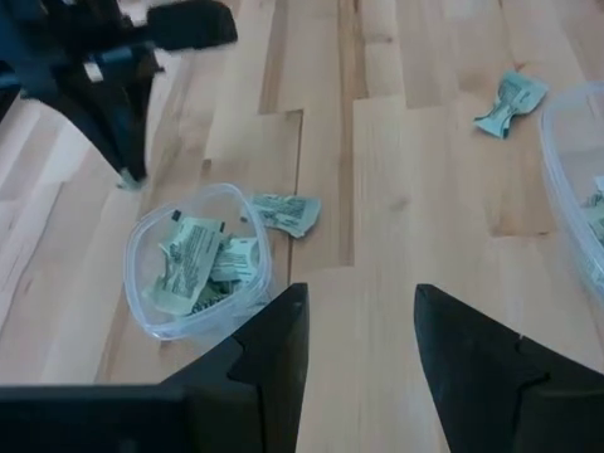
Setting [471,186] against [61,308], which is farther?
[61,308]

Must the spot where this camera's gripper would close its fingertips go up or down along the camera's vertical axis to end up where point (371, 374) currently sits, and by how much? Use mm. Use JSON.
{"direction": "down", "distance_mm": 64}

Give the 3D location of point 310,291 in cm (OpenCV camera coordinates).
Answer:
(0.6, 4.2, 26.6)

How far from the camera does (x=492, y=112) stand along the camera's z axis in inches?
11.52

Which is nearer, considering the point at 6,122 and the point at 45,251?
the point at 45,251

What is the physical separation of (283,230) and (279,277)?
0.118ft

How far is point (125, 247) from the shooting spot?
32.8 cm

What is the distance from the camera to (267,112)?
36.6cm

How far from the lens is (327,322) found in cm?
25.1

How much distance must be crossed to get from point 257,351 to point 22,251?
0.369 m

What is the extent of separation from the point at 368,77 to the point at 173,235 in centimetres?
22.0

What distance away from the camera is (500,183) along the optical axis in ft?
0.879

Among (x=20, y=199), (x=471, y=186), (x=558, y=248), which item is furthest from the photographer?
(x=20, y=199)

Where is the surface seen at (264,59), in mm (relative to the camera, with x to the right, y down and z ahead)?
(-36, -165, 407)

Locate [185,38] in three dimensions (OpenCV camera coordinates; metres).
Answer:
(-0.065, -0.106, 0.234)

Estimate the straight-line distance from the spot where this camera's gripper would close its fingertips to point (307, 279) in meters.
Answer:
0.163

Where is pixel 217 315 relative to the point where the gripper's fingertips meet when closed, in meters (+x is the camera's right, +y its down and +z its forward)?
(-0.061, 0.026, 0.108)

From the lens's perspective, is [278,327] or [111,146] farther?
[111,146]

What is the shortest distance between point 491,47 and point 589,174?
14.6 cm

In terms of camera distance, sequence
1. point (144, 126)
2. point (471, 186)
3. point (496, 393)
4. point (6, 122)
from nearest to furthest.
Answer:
point (496, 393) → point (471, 186) → point (144, 126) → point (6, 122)

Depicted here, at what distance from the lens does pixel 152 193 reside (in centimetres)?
35.2

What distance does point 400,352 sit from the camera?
23.0 cm

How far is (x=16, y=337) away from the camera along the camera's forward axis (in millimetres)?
311

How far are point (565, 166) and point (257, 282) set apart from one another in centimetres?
21.5

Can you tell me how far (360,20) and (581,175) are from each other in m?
0.257

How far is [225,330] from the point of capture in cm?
25.7

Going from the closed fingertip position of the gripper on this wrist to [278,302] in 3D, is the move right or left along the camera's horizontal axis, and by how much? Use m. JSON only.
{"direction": "left", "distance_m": 0.022}
